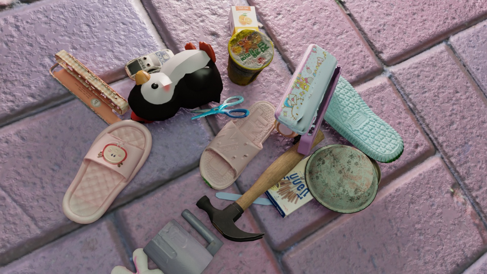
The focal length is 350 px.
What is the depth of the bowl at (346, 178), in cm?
73.1
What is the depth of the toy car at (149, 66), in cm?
76.7
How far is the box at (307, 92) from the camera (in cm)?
72.0
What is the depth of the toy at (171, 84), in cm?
71.1
